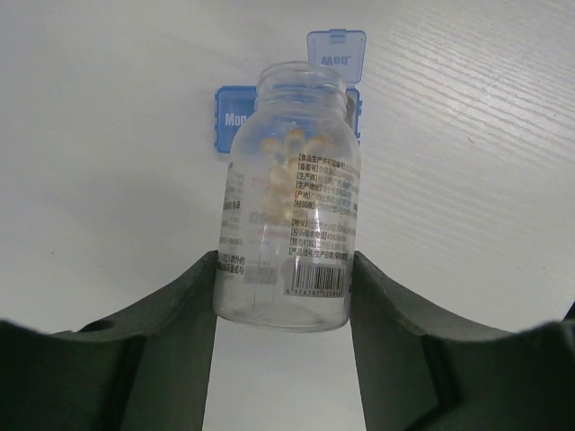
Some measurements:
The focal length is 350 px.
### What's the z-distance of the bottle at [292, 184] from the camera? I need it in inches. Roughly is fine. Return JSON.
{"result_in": 4}

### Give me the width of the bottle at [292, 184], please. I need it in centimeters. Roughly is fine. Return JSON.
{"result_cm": 5}

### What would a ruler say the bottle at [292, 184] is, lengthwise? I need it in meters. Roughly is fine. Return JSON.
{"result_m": 0.09}

